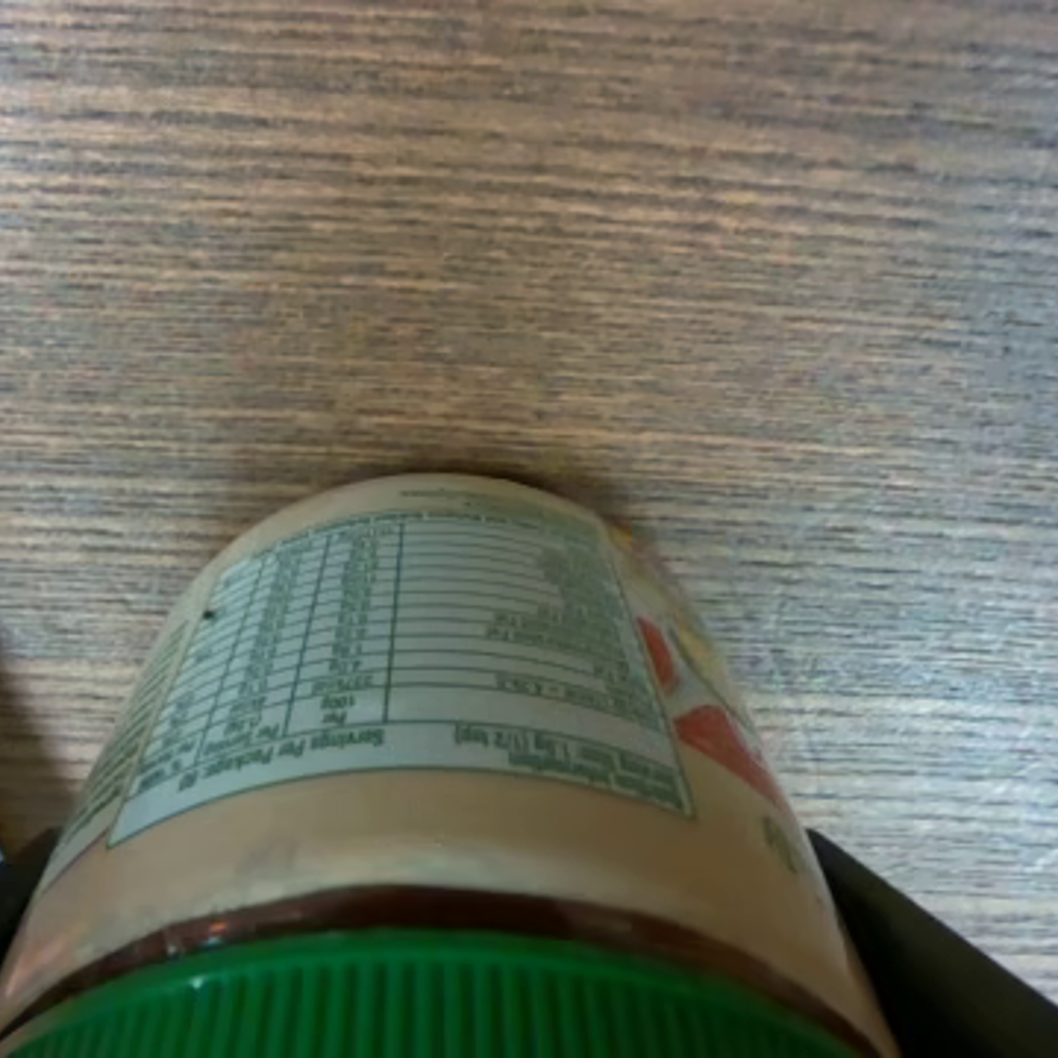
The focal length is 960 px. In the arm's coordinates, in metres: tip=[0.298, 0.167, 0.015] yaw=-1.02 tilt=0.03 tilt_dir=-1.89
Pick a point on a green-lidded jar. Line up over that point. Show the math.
Green-lidded jar: at (433, 847)
Where the gripper would land: (429, 708)
Gap right in the image ≈ 0.000 m
Gap up in the image ≈ 0.031 m (as if seen from straight overhead; perspective puts the point's pixel below the landing spot)
Image right, in the arm's axes = (cos(yaw), sin(yaw)) = (cos(-1.02), sin(-1.02)) = (0.523, -0.852)
Image up, in the arm's axes = (-sin(yaw), cos(yaw)) = (0.852, 0.523)
Move = gap right · image right + gap up · image up = 0.000 · (0.523, -0.852) + 0.031 · (0.852, 0.523) = (0.026, 0.016) m
Goal = tip + move = (0.298, 0.167) + (0.026, 0.016) = (0.324, 0.183) m
Length of the move = √(0.026² + 0.016²) = 0.031 m
Lined up before the move (within 0.02 m)? 0.031 ≥ 0.02, so no
